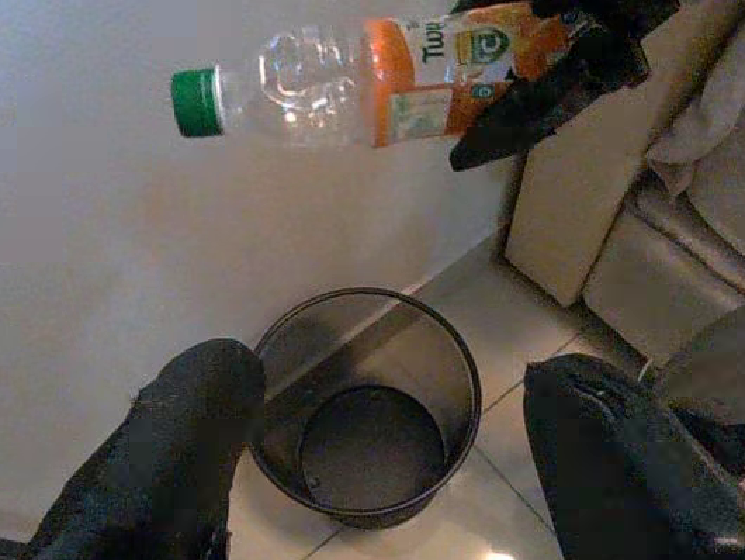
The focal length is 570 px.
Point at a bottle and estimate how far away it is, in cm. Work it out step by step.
Location: (390, 82)
Edge pixels: (175, 106), (557, 61)
Span in pixels = √((557 − 175)² + (106 − 61)²) = 385 px
Actual span ≈ 16.5 cm
Depth = focal length × actual span / span in pixels = 570 × 16.5 / 385 = 24.4 cm
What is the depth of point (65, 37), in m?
0.317
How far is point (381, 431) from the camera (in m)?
0.851
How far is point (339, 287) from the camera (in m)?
0.740
